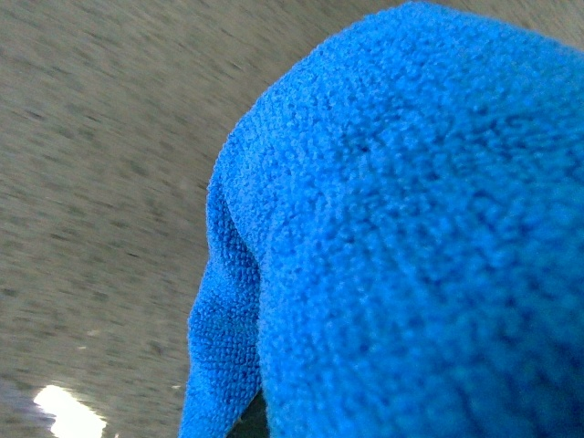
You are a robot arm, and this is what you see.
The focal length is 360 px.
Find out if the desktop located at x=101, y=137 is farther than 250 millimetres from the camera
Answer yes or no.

No.

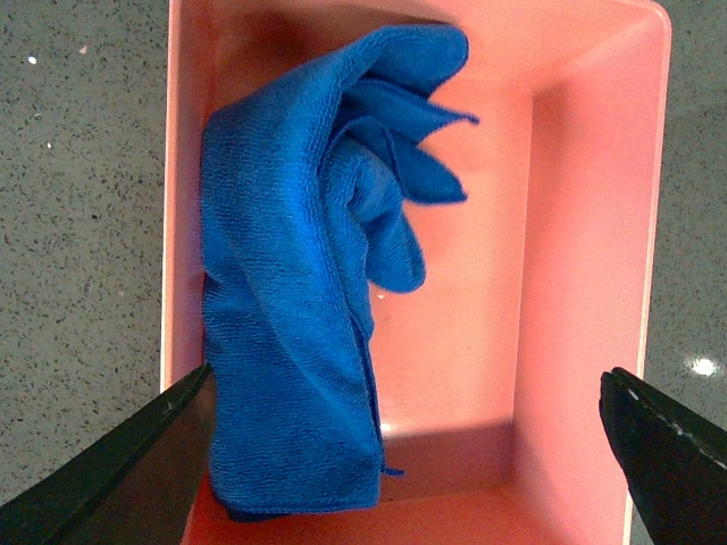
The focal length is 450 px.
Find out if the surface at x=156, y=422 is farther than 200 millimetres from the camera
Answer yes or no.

No.

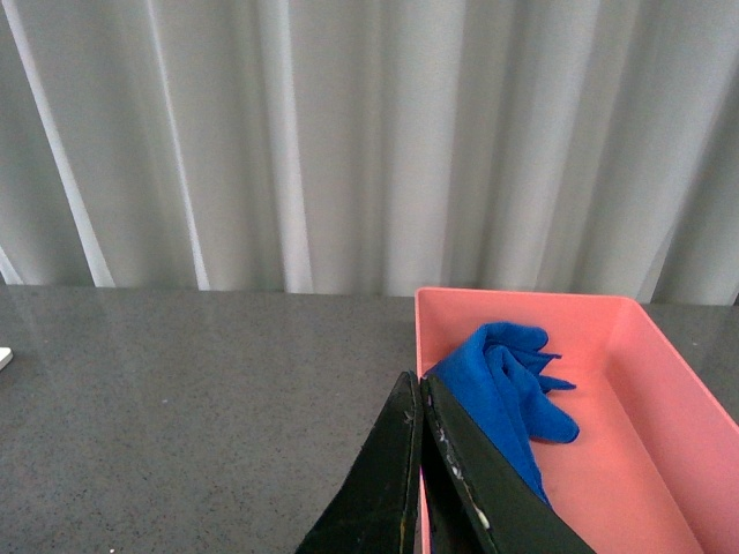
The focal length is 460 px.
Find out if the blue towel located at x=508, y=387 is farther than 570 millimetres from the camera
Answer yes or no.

No.

